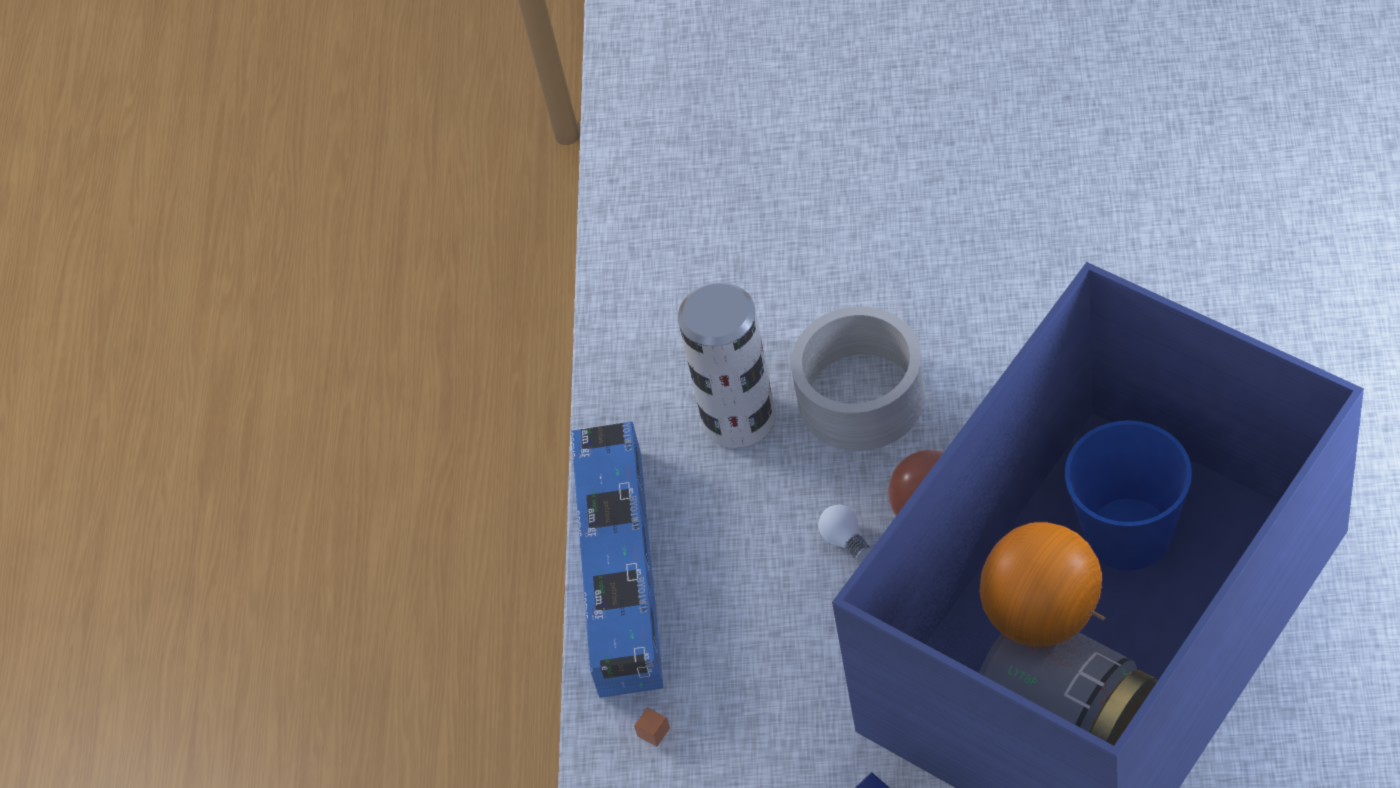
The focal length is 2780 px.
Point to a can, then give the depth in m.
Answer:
[727, 364], 1.887 m

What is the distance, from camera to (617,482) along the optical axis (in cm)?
192.4

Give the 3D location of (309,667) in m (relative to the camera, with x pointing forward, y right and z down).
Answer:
(2.741, -0.385, 0.270)

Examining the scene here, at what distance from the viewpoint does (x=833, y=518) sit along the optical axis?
1.900 m

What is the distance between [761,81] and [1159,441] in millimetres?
495

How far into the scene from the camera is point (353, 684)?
2723mm

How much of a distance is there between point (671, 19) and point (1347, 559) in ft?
2.329

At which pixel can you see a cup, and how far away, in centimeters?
(1128, 491), 189.6 centimeters

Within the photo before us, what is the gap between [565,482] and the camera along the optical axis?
2.826m

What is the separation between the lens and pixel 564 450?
2.849 metres

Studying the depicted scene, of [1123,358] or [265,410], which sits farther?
[265,410]

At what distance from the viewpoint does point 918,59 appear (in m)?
2.160

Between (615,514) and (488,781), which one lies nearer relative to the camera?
(615,514)

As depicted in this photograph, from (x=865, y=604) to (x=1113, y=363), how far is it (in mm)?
277

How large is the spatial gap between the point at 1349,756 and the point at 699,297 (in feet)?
1.717

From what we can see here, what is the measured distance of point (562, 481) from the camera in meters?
2.827

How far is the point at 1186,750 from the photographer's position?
5.754 ft

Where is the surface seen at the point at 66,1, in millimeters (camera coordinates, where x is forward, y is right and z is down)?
(3312, -755, -468)

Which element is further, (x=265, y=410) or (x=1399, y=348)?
(x=265, y=410)
